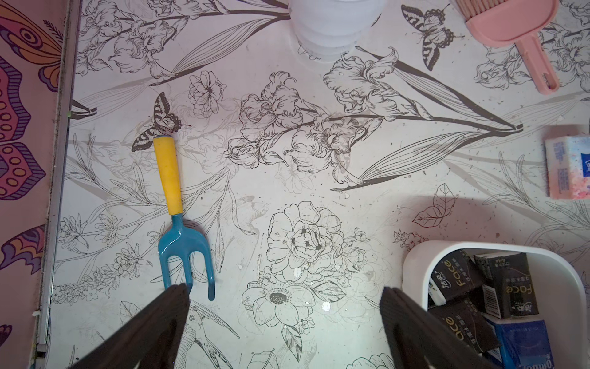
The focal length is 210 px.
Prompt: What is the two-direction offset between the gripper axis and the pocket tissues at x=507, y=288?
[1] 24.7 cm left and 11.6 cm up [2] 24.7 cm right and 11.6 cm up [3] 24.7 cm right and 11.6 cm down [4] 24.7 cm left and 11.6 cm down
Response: [3]

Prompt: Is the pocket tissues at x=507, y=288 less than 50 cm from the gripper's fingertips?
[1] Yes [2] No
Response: [1]

